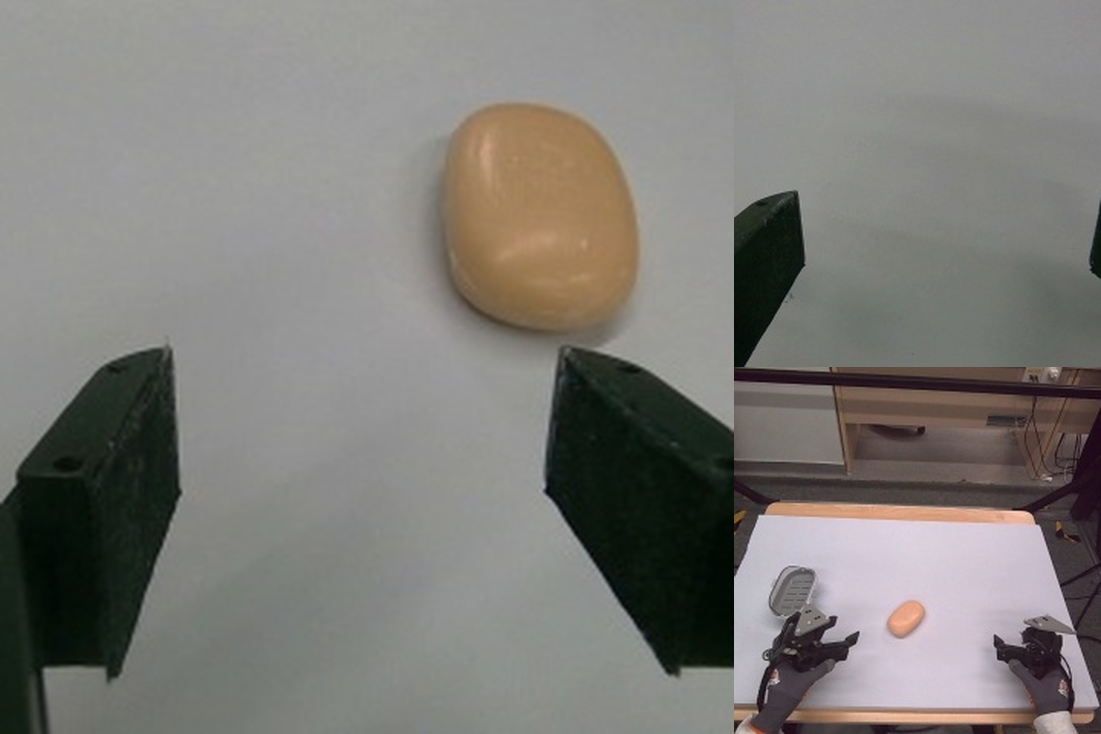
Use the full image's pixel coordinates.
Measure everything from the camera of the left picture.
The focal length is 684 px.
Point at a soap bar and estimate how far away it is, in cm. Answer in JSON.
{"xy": [540, 214], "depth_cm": 19.5}
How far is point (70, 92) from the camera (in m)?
0.25
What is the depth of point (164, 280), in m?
0.20
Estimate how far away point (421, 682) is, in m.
0.14
